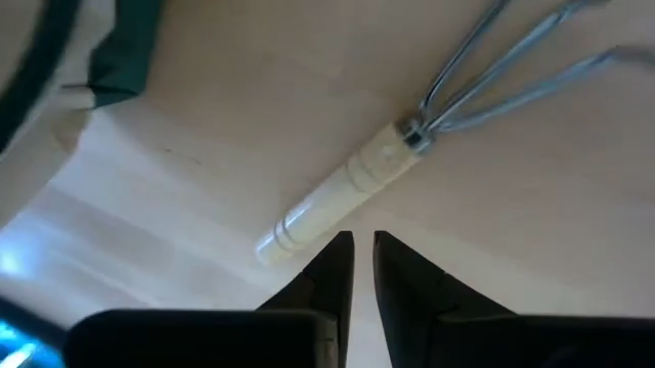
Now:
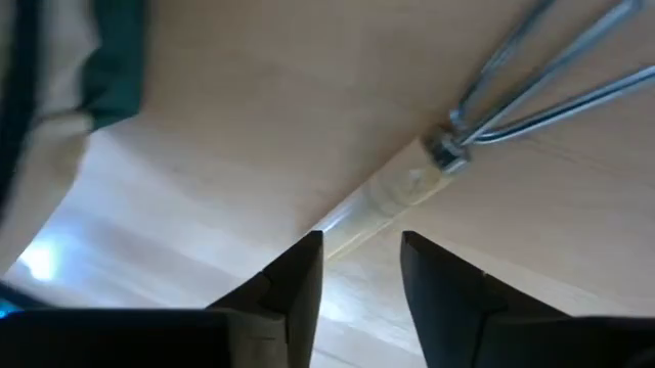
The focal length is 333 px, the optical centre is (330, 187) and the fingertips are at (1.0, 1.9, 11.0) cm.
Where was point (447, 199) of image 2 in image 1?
[414, 182]
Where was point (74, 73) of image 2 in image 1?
[89, 50]
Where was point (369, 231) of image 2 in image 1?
[345, 208]
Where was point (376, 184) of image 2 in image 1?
[354, 162]
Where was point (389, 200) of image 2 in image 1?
[365, 174]
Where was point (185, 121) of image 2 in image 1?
[186, 105]
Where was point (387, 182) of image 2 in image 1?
[364, 159]
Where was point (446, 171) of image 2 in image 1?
[415, 150]
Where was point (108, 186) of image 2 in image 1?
[101, 172]
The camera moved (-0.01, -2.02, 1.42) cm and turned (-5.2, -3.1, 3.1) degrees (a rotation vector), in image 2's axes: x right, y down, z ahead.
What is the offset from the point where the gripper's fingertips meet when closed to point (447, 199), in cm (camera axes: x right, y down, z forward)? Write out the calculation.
Same point in image 1: (414, 182)
Lens distortion: small
With the camera's turn undone = (414, 182) rotated by (5.2, 3.1, -3.1) degrees = (433, 146)
Disparity in y = 146 - 199 = -53 px
Pixels from centre = 146 - 187 = -41 px
Depth = (focal length · move down - pixels from centre · move ahead) / disparity = (333 · (-2.02) - (-41) · 1.42) / (-53) = (-672.66 - (-58.22)) / (-53) = -614.44 / (-53) = 11.6 cm
Right of the camera = (x - centre x) · depth / focal length = (447 - 330) · 11.6 / 333 = 4.1 cm
Down from the camera = (y - centre y) · depth / focal length = (199 - 187) · 11.6 / 333 = 0.4 cm
From the fingertips = (right, down, depth) - fingertips = (4.1, 0.4, 11.6) - (1.0, 1.9, 11.0) = (3.1, -1.5, 0.6) cm
Between the fingers? maybe
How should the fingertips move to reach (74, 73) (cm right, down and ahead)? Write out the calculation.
Same point in image 1: (89, 50)
Lens distortion: small
With the camera's turn undone = (89, 50) rotated by (5.2, 3.1, -3.1) degrees = (99, 32)
Disparity in y = 32 - 73 = -41 px
Pixels from centre = 32 - 187 = -155 px
Depth = (focal length · move down - pixels from centre · move ahead) / disparity = (333 · (-2.02) - (-155) · 1.42) / (-41) = (-672.66 - (-220.1)) / (-41) = -452.56 / (-41) = 11.0 cm
Right of the camera = (x - centre x) · depth / focal length = (74 - 330) · 11.0 / 333 = -8.5 cm
Down from the camera = (y - centre y) · depth / focal length = (73 - 187) · 11.0 / 333 = -3.8 cm
From the fingertips = (right, down, depth) - fingertips = (-8.5, -3.8, 11.0) - (1.0, 1.9, 11.0) = (-9.5, -5.7, 0.0) cm
Between the fingers? no
